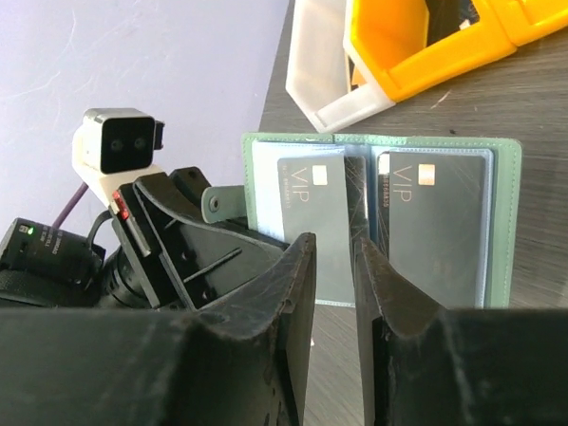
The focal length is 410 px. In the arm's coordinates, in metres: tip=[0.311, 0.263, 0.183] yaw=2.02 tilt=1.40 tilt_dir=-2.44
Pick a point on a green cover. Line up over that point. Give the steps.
Green cover: at (506, 148)
Where the gripper would land: (496, 276)
Gap right in the picture ≈ 0.027 m
Gap up in the picture ≈ 0.053 m
Picture right, in the arm's axes = (cos(yaw), sin(yaw)) = (cos(2.02), sin(2.02)) = (-0.434, 0.901)
Picture up, in the arm's axes = (-sin(yaw), cos(yaw)) = (-0.901, -0.434)
Move = gap right × picture right + gap up × picture up = 0.027 × (-0.434, 0.901) + 0.053 × (-0.901, -0.434) = (-0.059, 0.001) m
Target = tip + move = (0.311, 0.263) + (-0.059, 0.001) = (0.252, 0.264) m
Length of the move = √((-0.059)² + 0.001²) = 0.059 m
Already lined up (within 0.02 m)? 0.059 ≥ 0.02, so no
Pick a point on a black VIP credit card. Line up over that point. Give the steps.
Black VIP credit card: at (430, 184)
Where the gripper would land: (496, 276)
Gap right in the picture ≈ -0.006 m
Gap up in the picture ≈ 0.042 m
Picture right, in the arm's axes = (cos(yaw), sin(yaw)) = (cos(2.02), sin(2.02)) = (-0.434, 0.901)
Picture up, in the arm's axes = (-sin(yaw), cos(yaw)) = (-0.901, -0.434)
Move = gap right × picture right + gap up × picture up = -0.006 × (-0.434, 0.901) + 0.042 × (-0.901, -0.434) = (-0.035, -0.024) m
Target = tip + move = (0.311, 0.263) + (-0.035, -0.024) = (0.276, 0.239) m
Length of the move = √((-0.035)² + (-0.024)²) = 0.042 m
Already lined up (within 0.02 m)? 0.042 ≥ 0.02, so no
